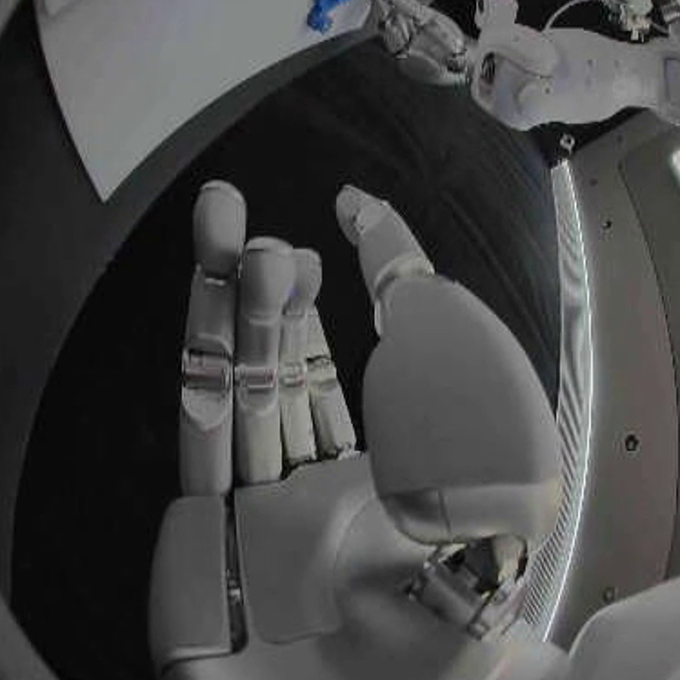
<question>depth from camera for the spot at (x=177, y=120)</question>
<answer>Approximately 0.139 m.</answer>
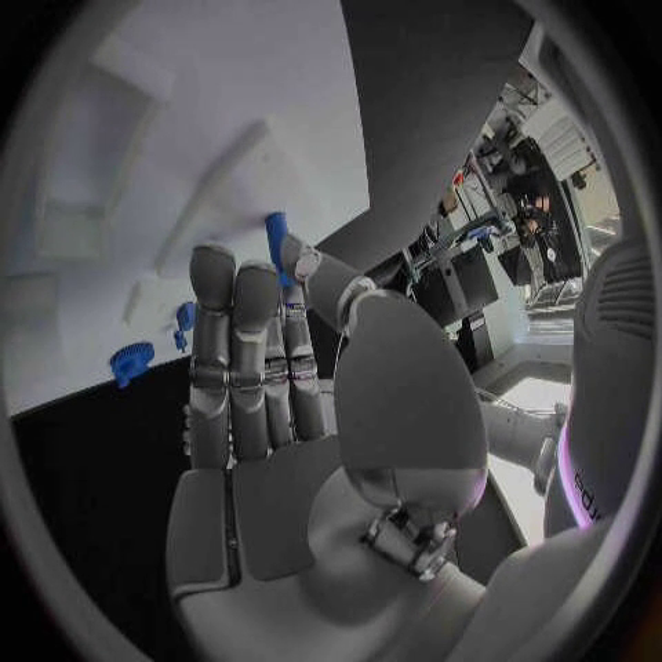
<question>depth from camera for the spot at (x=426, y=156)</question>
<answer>Approximately 0.149 m.</answer>
